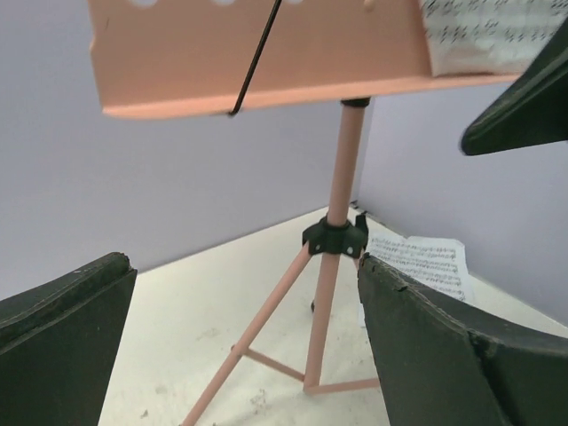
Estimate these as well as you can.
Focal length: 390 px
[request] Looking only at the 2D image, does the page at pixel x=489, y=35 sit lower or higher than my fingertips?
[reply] higher
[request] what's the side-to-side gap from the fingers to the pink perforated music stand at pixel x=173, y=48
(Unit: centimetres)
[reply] 4.1 cm to the left
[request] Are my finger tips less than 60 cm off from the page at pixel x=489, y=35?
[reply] yep
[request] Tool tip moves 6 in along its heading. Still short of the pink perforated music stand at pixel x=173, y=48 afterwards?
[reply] nope
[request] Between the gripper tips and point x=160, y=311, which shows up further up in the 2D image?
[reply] the gripper tips
